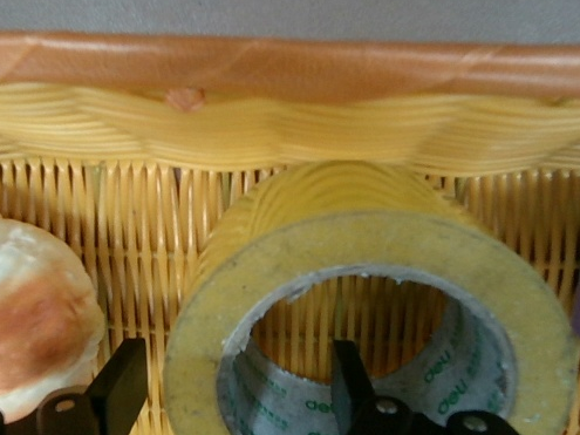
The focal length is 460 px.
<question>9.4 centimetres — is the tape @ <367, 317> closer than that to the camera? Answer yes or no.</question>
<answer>No</answer>
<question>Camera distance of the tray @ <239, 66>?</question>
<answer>~9.5 centimetres</answer>
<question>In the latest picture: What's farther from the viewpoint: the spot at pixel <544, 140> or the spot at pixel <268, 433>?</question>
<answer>The spot at pixel <268, 433></answer>
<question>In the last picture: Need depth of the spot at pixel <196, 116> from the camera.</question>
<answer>~11.4 centimetres</answer>
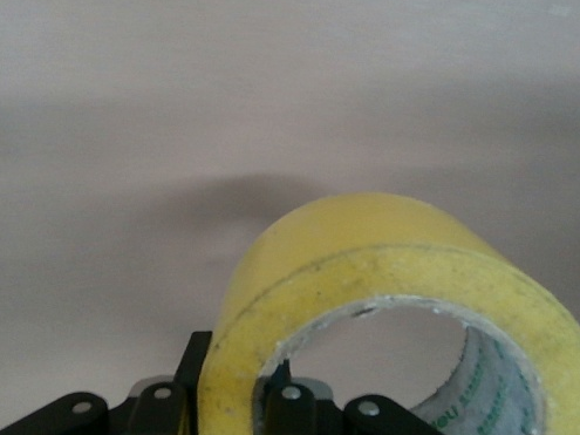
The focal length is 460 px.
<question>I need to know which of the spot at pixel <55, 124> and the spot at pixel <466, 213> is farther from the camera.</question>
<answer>The spot at pixel <466, 213></answer>
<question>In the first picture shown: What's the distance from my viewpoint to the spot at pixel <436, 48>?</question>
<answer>~9.6 centimetres</answer>
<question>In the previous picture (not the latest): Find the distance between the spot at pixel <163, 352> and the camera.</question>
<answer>~18.1 centimetres</answer>
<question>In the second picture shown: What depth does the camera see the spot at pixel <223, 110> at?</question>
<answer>~22.6 centimetres</answer>
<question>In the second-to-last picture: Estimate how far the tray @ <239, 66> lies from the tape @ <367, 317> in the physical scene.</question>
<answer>~11.8 centimetres</answer>
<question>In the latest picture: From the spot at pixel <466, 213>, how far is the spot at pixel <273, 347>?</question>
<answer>~17.7 centimetres</answer>
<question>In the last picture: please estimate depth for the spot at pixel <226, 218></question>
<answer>~24.4 centimetres</answer>
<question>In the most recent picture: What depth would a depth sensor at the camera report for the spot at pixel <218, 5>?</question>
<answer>~21.0 centimetres</answer>
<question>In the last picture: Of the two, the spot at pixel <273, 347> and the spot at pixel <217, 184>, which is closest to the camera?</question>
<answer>The spot at pixel <273, 347></answer>
